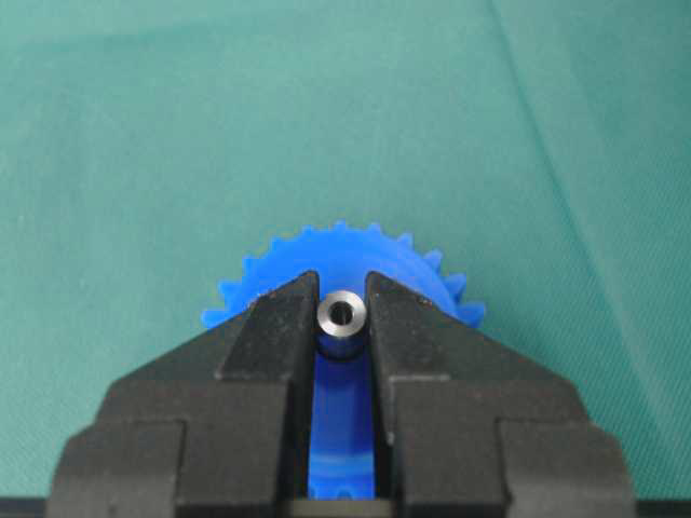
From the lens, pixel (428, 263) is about 183mm away.
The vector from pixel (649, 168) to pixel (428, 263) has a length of 104mm.
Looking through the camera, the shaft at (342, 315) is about 158mm away.
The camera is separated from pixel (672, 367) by 207mm.
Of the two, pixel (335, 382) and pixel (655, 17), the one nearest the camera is pixel (335, 382).
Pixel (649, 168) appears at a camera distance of 238mm.
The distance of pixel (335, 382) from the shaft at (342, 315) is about 17mm.
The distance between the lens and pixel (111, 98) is 260mm.
